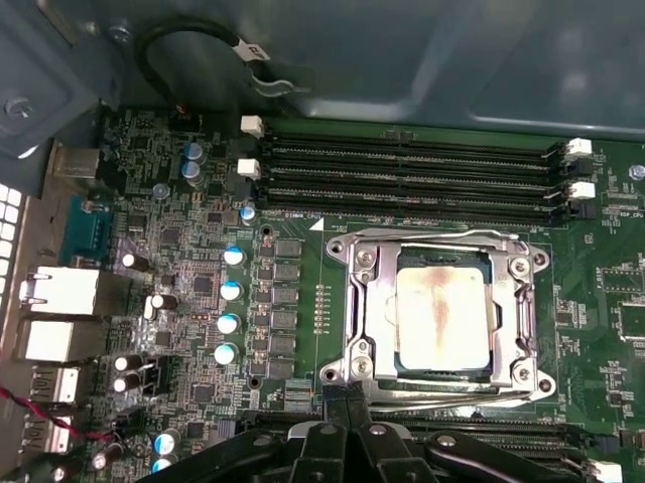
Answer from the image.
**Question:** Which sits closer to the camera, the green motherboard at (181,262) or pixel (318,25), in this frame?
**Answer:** Pixel (318,25) is nearer.

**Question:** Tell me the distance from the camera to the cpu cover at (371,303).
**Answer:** About 171 mm.

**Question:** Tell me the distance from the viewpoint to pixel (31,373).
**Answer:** That's 149 mm.

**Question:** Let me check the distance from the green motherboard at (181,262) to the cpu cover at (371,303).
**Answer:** Roughly 85 mm in a straight line.

